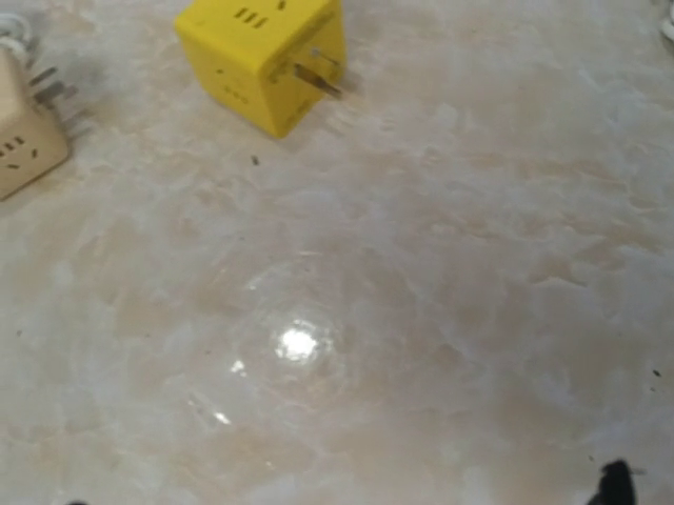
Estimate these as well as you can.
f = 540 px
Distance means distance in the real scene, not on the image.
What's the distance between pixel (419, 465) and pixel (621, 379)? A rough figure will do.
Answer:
4 inches
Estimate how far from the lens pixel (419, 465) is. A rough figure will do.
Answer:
9 inches
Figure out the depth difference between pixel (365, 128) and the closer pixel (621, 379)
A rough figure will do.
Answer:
2 inches
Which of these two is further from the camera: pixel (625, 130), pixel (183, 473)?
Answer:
Pixel (625, 130)
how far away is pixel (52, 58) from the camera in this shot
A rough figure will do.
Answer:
13 inches
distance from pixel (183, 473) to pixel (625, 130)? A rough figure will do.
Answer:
11 inches
